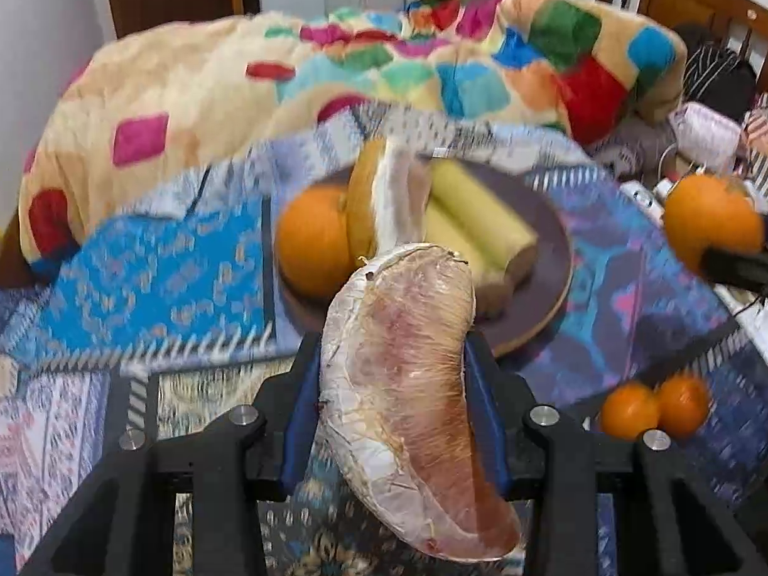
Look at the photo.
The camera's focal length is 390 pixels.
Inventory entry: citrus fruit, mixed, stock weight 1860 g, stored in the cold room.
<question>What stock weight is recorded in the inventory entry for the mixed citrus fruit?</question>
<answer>The recorded stock weight is 1860 g.</answer>
<question>Along whichever side is longest, how long is the orange at (313, 242)?</question>
<answer>I'd guess 6.5 cm.</answer>
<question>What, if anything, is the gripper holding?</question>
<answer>The gripper is holding a large peeled segment of citrus fruit with pinkish flesh and white pith.</answer>
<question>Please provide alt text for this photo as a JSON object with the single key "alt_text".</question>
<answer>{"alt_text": "A gripper in front of a dark plate of fruit on a patterned cloth, with a colorful quilt behind it."}</answer>
<question>What's the distance from my viewpoint to the patterned bedspread at (175, 273)?</question>
<answer>24.6 cm or so.</answer>
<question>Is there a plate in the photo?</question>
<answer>Yes, there is.</answer>
